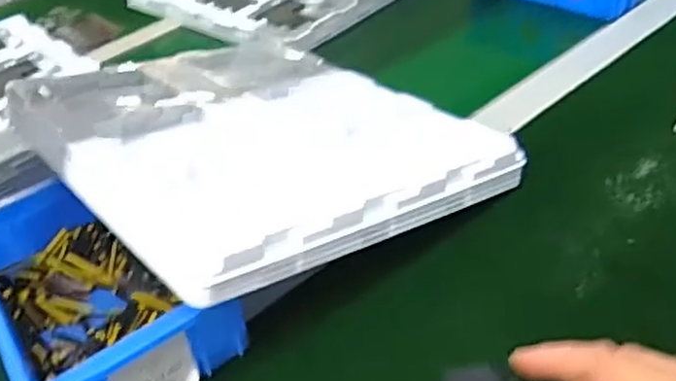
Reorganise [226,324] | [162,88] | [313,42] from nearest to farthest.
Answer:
1. [226,324]
2. [162,88]
3. [313,42]

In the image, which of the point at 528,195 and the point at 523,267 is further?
the point at 528,195

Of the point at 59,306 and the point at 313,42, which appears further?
the point at 313,42

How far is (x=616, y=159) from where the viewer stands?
1.845ft

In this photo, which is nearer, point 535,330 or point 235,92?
point 535,330

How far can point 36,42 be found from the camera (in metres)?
0.82

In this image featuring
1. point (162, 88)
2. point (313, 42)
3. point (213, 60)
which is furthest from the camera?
point (313, 42)

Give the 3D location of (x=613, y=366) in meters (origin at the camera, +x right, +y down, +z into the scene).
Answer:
(0.122, 0.078, 0.329)

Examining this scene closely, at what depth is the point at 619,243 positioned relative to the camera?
0.49 meters

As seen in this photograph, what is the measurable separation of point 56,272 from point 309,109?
242mm

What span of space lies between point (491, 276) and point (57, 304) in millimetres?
301

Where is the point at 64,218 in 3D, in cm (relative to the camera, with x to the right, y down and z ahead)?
(-21.2, 2.2, 52.4)

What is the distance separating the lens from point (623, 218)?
1.663ft

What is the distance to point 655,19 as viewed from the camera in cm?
73.7

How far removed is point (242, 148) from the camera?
0.52 metres

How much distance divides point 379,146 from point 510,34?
489mm

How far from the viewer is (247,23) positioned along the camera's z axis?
0.83 metres

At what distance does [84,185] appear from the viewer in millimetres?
459

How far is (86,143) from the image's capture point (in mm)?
484

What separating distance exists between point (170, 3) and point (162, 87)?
33.8 cm

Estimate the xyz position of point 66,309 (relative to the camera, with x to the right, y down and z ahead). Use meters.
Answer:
(-0.191, 0.084, 0.477)

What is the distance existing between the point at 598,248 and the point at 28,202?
40.7 cm

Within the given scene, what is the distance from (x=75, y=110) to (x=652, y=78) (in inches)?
19.82
